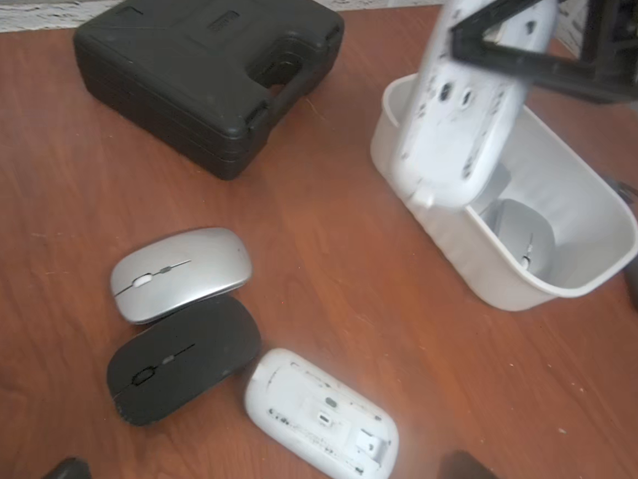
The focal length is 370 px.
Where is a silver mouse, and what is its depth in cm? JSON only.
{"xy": [194, 265], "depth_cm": 29.1}
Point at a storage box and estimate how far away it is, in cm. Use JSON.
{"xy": [555, 185], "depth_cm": 38.7}
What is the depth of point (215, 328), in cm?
27.2
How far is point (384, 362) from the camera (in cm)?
30.6
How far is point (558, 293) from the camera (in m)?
0.289
